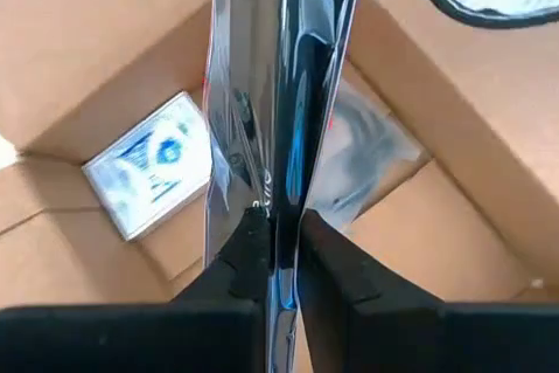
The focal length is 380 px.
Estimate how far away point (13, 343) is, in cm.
3.4
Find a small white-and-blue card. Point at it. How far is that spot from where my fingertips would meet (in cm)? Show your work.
Where the fingertips would meet: at (283, 225), depth ≈ 10.9 cm
Small white-and-blue card: at (153, 177), depth ≈ 27.0 cm
Forward = object depth − fingertip depth = 27.0 − 10.9 = 16.1 cm
Right of the fingertips ≈ -7.7 cm
Down from the fingertips ≈ -0.7 cm
Total distance = √(forward² + right² + down²) = √(16.1² + (-7.7)² + (-0.7)²) = 17.9 cm
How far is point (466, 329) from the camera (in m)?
0.034
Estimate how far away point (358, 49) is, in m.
0.246
